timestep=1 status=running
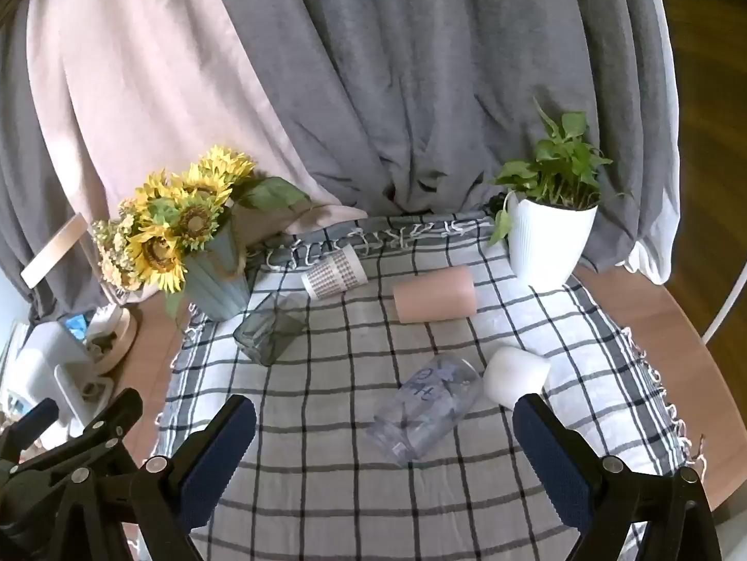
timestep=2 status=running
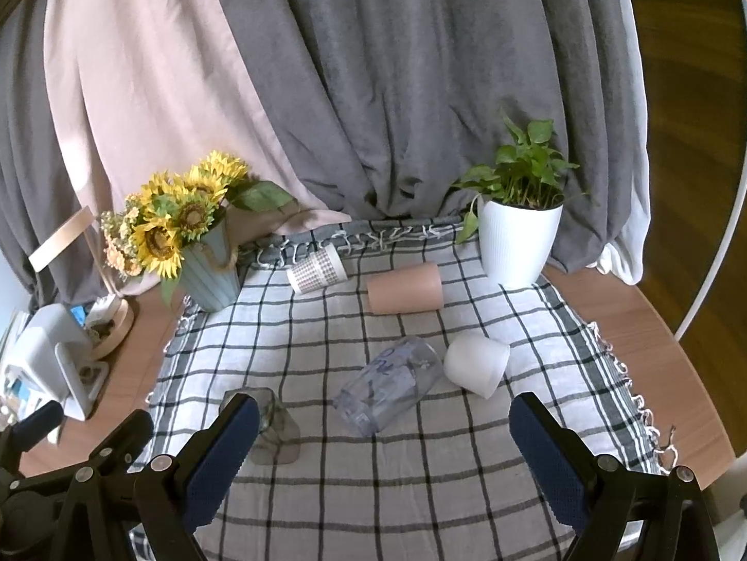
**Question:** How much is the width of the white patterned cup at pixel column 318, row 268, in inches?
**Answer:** 2.4 inches

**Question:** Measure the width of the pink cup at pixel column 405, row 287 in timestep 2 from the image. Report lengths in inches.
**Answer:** 2.6 inches

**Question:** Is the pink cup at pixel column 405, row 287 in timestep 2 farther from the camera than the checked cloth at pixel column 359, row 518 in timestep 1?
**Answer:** Yes

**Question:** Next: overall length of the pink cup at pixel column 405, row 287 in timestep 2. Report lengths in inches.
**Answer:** 4.2 inches

